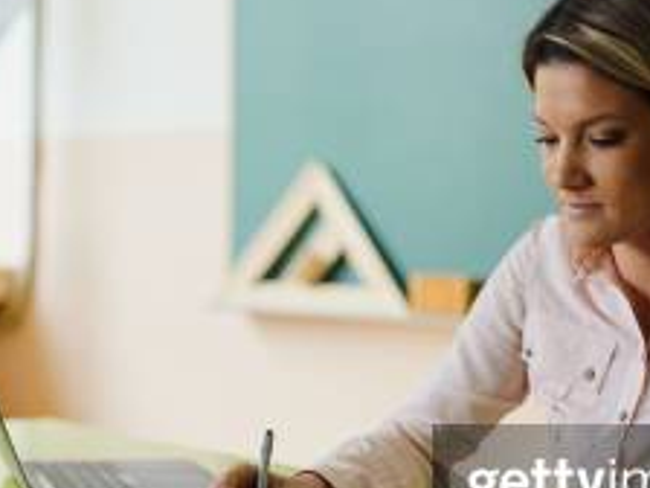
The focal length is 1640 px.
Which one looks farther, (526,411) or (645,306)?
(526,411)

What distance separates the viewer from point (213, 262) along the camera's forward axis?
3.93m

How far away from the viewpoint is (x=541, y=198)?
10.1ft

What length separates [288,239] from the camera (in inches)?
143

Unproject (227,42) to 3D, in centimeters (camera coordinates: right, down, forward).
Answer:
(-23, -47, 386)

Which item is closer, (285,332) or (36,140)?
(285,332)

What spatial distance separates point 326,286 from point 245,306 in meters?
0.27

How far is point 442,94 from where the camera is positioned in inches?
129

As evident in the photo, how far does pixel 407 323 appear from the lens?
336cm

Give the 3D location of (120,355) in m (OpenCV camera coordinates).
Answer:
(-0.53, 0.29, 4.22)

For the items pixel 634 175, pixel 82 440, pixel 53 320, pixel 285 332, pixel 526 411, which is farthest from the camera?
pixel 53 320

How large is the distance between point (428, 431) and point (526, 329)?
0.16 metres

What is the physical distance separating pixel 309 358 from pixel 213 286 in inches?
15.5

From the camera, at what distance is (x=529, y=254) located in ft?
5.82

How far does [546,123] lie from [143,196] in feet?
8.63

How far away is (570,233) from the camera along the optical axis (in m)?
1.65

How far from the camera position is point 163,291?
408 centimetres

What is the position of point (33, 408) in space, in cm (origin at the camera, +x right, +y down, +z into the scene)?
(-81, 46, 454)

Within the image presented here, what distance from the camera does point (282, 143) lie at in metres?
3.65

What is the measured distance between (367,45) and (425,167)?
31 centimetres

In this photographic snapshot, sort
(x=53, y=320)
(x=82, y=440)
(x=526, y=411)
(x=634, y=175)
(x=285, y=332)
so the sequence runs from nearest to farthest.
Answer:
(x=634, y=175) → (x=82, y=440) → (x=526, y=411) → (x=285, y=332) → (x=53, y=320)

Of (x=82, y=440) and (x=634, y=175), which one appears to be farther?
(x=82, y=440)

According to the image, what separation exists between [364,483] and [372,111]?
1942 millimetres
